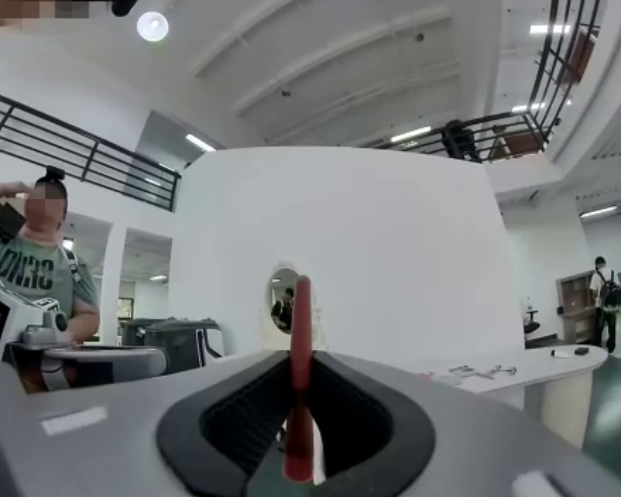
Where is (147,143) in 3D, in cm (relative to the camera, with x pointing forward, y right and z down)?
(429.4, -408.3, -269.0)

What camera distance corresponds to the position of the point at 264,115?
5.555 m

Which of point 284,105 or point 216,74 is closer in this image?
point 216,74

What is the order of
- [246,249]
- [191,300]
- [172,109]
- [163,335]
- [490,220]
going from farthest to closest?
1. [172,109]
2. [191,300]
3. [246,249]
4. [163,335]
5. [490,220]

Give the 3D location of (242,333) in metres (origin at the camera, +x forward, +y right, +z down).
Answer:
(2.008, -0.693, 0.864)

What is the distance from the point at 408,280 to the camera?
4.562 feet

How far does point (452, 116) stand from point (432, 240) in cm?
626.7

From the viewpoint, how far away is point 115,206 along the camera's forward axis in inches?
98.20

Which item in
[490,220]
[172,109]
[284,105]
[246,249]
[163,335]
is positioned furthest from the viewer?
[284,105]

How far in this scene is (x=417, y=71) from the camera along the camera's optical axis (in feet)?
13.297

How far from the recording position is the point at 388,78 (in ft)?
14.348

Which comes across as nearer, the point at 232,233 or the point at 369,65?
the point at 232,233

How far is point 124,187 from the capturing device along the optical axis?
300.4cm

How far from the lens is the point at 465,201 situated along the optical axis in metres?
1.300

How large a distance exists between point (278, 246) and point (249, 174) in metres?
1.098

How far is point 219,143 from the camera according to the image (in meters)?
5.038

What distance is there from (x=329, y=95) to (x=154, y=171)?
4611 millimetres

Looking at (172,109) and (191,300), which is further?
(172,109)

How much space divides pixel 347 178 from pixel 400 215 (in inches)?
22.42

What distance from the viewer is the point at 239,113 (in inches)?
210.90

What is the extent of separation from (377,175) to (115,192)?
142.73 inches

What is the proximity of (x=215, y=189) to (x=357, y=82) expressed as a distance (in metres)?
4.565

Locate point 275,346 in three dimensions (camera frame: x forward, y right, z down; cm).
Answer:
(175.5, -30.3, 86.3)
